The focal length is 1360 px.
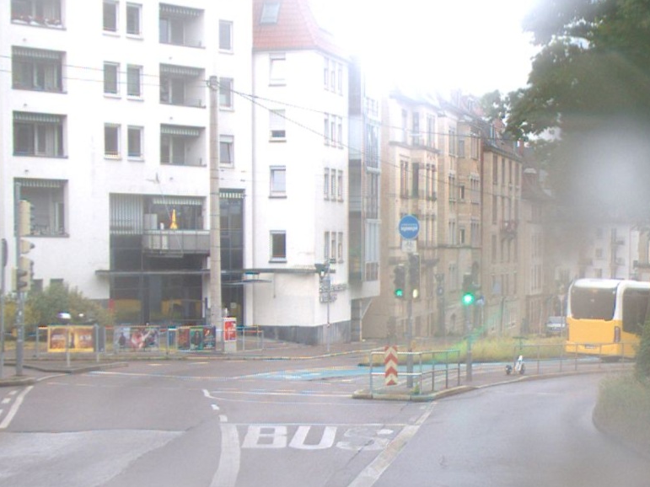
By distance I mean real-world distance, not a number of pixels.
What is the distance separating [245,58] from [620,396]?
51.8 meters

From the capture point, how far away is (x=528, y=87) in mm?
19369

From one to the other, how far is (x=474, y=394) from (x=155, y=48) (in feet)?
125

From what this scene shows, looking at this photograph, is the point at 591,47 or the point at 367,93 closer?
the point at 591,47

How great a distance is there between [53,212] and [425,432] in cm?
4700

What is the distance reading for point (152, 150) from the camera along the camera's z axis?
67.4 metres

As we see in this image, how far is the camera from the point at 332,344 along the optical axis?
7392cm

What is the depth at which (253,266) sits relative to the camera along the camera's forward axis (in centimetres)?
7234

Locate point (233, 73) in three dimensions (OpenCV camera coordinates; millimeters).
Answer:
(-4630, -8262, 71503)

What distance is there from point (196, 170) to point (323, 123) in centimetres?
774

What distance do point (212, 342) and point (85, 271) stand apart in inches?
569

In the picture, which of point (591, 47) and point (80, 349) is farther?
point (80, 349)

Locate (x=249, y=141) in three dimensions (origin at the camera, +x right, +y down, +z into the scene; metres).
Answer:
(-3.85, -5.02, 72.08)

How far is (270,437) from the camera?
20204 millimetres

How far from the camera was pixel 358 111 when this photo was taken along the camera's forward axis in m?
76.9

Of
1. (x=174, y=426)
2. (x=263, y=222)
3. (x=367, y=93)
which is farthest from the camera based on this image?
(x=367, y=93)

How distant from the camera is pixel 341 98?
75899mm

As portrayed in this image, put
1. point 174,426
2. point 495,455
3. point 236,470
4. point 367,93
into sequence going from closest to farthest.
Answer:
point 236,470
point 495,455
point 174,426
point 367,93

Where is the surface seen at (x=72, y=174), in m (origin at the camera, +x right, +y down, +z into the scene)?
(-11.44, -2.94, 64.56)

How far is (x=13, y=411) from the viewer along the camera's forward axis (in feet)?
85.2

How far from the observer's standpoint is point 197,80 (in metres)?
69.9

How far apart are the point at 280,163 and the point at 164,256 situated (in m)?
8.65

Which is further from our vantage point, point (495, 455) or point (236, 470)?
point (495, 455)
